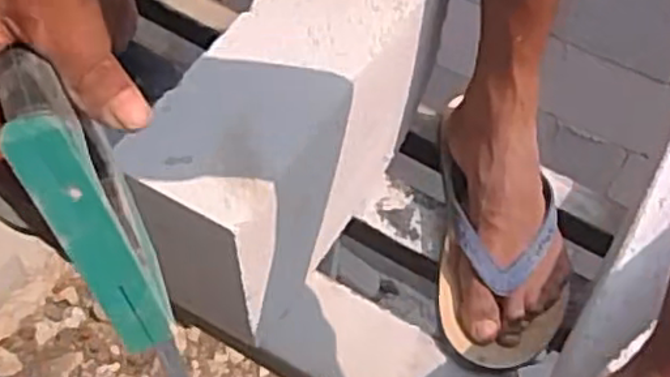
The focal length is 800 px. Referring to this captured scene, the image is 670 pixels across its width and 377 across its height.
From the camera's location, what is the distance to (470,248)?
65.5cm

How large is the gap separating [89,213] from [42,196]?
1.8 cm

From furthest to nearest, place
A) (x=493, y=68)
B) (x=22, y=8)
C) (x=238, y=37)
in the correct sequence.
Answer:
(x=493, y=68) > (x=238, y=37) > (x=22, y=8)

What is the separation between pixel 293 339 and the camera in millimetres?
665

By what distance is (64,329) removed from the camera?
8.491ft

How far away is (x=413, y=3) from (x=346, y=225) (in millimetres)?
218

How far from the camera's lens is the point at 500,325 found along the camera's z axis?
2.099 feet

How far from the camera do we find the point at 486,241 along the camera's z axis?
654 millimetres

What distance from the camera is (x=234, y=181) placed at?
49.4 cm

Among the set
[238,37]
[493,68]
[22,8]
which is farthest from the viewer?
[493,68]

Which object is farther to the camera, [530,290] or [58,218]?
[530,290]

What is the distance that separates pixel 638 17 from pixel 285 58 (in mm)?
1055

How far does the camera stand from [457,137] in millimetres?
715

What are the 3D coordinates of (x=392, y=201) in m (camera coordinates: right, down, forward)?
(0.053, 0.012, 0.736)

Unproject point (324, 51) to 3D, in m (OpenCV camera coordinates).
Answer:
(-0.007, -0.095, 0.561)

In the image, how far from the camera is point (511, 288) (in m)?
0.643

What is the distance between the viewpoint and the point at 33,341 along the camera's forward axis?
101.91 inches

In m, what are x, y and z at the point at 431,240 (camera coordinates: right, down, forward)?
(0.087, 0.047, 0.715)

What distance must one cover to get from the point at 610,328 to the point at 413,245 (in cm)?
20.2

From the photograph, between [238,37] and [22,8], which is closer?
[22,8]

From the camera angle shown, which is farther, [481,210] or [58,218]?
[481,210]

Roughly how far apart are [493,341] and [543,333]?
0.046 metres

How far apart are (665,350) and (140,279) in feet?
0.734
